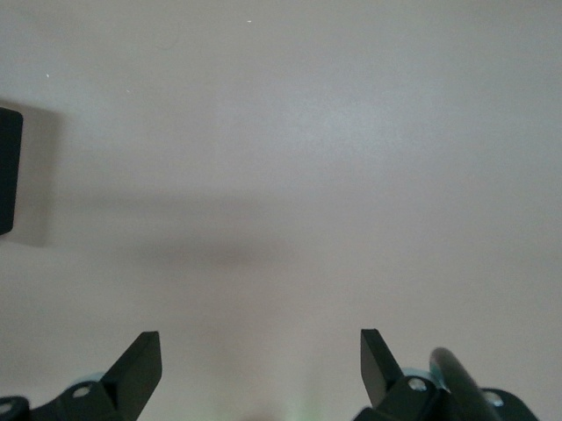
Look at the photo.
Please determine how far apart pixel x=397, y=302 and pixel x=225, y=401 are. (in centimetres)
40.4 cm.
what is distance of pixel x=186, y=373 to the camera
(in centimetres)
68.4 cm.
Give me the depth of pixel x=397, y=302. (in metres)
0.652 m.
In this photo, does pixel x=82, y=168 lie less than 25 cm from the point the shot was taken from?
No.
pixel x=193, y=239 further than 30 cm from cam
Yes.
